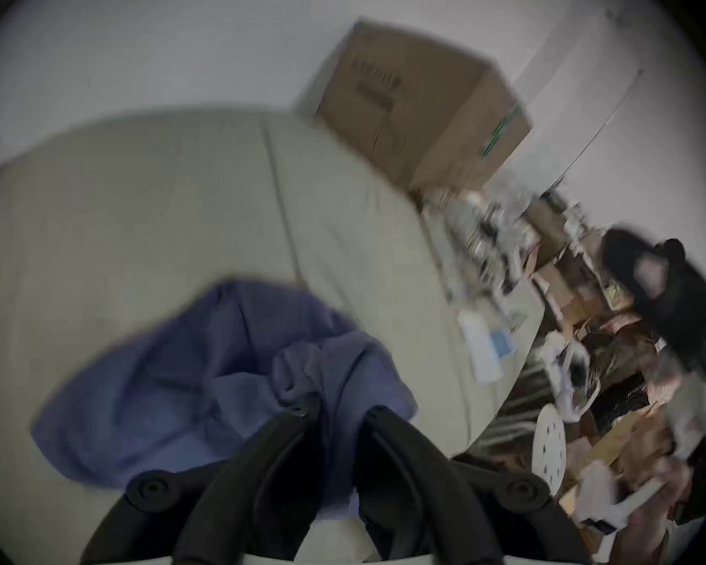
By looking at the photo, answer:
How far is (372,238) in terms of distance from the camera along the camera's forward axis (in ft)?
1.501

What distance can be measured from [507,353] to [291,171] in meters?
0.629

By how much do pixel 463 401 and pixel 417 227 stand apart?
406 millimetres

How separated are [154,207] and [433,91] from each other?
0.702 metres

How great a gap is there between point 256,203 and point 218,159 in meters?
0.162

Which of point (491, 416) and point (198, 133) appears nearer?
point (491, 416)

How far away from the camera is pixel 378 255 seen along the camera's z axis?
17.14 inches

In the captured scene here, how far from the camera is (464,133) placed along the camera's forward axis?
1.869 feet

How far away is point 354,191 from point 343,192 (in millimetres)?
35

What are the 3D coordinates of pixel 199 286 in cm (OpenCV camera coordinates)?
(-18.6, 0.3, 25.2)

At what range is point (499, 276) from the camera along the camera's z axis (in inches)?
22.70

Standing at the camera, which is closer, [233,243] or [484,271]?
[233,243]

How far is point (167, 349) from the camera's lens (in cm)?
18.6

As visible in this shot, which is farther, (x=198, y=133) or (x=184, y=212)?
(x=198, y=133)

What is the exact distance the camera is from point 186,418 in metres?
0.157

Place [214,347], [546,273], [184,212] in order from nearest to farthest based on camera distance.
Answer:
1. [214,347]
2. [184,212]
3. [546,273]

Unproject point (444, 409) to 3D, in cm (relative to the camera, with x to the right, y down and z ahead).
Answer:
(14.2, 19.0, 31.3)

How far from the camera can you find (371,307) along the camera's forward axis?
35.8 cm

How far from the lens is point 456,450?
0.282 meters

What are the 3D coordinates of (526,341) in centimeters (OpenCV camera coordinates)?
(48.2, 15.6, 53.8)

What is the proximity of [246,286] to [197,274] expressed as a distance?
0.076m

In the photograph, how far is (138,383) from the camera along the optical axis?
0.503 ft

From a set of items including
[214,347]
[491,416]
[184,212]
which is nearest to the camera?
[214,347]
